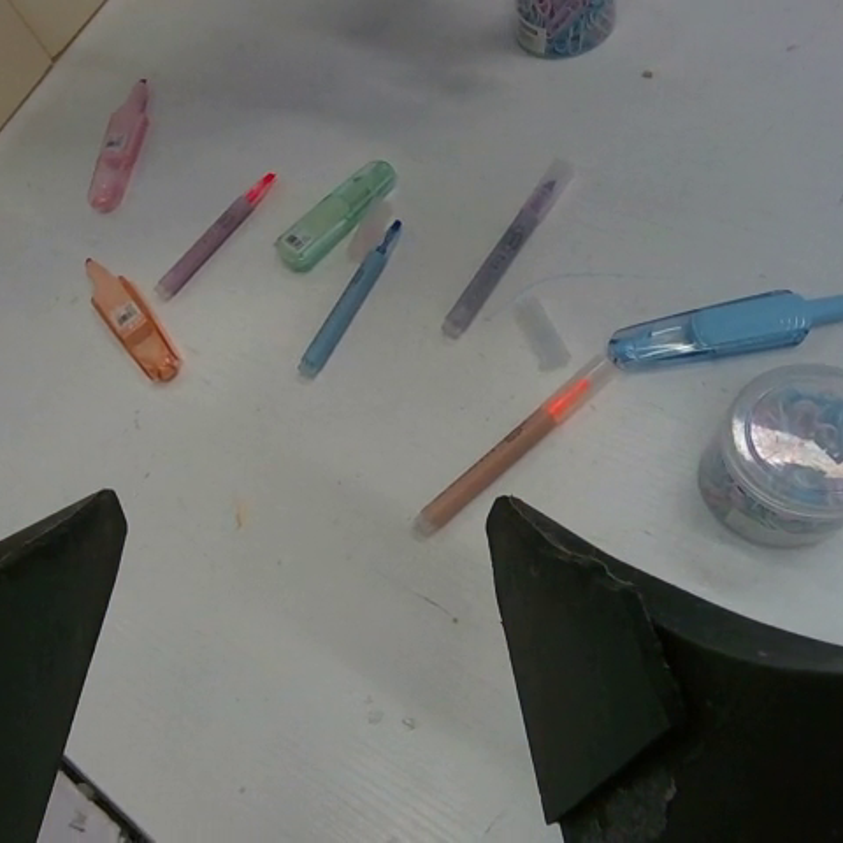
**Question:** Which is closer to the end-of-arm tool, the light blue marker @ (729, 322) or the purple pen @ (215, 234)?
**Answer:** The answer is the light blue marker.

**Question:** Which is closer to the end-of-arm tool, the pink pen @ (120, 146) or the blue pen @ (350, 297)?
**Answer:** The answer is the blue pen.

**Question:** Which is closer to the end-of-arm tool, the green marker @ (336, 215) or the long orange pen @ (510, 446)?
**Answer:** The answer is the long orange pen.

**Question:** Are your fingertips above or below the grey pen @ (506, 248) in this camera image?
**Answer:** In the camera image, the fingertips are below the grey pen @ (506, 248).

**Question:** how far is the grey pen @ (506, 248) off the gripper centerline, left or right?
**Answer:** 9.8 centimeters to the right, more or less.

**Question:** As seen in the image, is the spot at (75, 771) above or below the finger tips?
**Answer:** The spot at (75, 771) appears below the finger tips in the image.

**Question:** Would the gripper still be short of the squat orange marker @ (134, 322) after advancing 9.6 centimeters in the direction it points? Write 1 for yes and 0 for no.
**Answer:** 1

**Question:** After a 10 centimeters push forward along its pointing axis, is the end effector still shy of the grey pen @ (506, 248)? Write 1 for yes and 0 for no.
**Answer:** 1

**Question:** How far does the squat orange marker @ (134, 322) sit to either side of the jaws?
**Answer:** For the squat orange marker @ (134, 322): 11.4 centimeters to the left.

